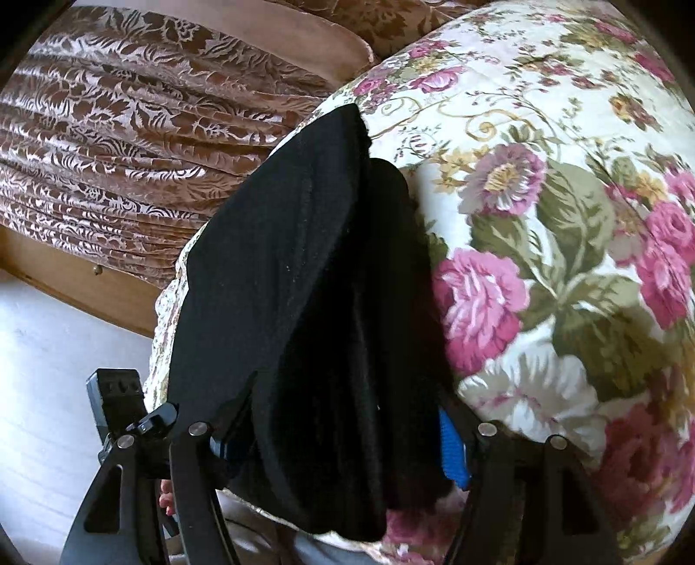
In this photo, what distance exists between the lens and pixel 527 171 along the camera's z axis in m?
0.105

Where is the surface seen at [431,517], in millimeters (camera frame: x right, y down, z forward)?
(37, 90, 80)

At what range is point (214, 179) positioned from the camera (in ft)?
1.847

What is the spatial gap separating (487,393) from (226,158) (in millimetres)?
663

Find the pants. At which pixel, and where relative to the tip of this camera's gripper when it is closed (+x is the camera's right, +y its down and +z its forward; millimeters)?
(303, 304), offset (-15, -36, -35)

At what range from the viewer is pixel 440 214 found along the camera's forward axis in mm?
138

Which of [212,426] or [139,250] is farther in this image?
[139,250]

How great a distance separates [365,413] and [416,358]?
29 mm

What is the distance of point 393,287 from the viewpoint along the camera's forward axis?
0.351ft

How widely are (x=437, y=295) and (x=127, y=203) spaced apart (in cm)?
86.9

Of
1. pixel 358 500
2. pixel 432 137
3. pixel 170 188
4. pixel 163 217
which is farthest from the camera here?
pixel 163 217

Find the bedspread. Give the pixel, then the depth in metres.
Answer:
[564,260], 0.079 metres

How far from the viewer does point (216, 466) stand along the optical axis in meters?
0.065

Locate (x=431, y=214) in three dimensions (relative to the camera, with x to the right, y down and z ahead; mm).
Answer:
(52, -51, 143)

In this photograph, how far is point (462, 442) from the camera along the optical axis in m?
0.068

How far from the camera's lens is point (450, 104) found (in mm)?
165

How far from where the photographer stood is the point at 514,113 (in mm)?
117

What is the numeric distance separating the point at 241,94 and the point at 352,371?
20.88 inches

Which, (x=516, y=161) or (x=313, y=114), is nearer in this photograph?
(x=516, y=161)
